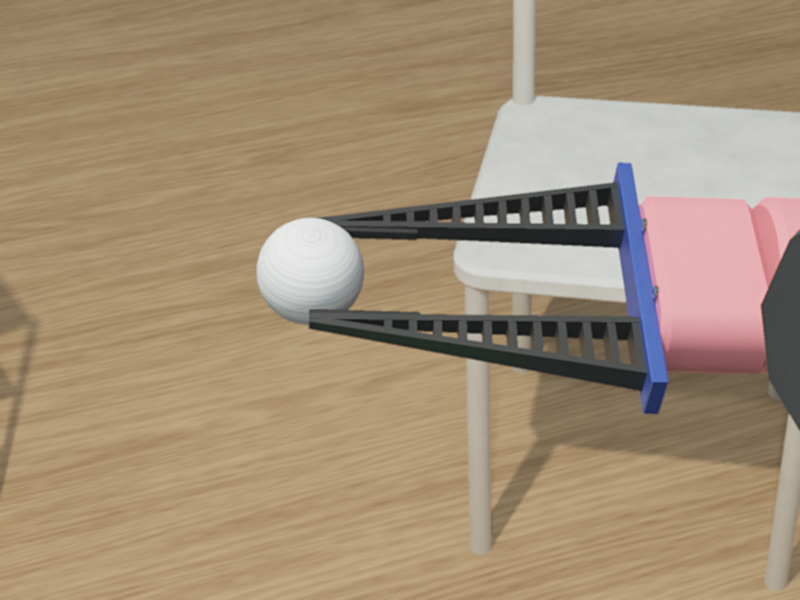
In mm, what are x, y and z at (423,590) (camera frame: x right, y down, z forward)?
(30, 373, 1919)

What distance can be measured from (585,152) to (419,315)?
1.380 meters

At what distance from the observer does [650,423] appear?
2160 mm

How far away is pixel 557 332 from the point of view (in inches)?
21.27

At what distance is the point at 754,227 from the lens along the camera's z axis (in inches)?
22.06

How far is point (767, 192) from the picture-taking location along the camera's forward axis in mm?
1795

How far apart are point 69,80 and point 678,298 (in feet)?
8.923

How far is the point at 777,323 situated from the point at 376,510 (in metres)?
1.702

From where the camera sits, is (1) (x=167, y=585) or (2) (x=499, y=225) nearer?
(2) (x=499, y=225)

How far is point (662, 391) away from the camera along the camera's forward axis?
522 mm

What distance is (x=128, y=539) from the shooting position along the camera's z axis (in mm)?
2016

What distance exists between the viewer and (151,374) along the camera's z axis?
2.300m

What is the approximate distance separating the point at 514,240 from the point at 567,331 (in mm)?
49

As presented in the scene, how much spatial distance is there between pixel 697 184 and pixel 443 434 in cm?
56.5

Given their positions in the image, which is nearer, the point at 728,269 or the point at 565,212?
the point at 728,269

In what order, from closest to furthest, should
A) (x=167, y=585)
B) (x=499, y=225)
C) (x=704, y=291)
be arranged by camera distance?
(x=704, y=291) < (x=499, y=225) < (x=167, y=585)

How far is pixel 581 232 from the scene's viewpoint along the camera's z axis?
57.3cm

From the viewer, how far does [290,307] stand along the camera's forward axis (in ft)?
1.778

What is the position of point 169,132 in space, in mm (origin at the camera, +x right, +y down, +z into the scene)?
(-448, -325, 2904)

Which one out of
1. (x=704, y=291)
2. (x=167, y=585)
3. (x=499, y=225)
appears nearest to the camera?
(x=704, y=291)

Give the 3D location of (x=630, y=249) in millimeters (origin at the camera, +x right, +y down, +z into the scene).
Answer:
(86, -19, 561)

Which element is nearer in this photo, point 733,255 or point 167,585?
point 733,255

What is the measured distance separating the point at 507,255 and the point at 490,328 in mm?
1179
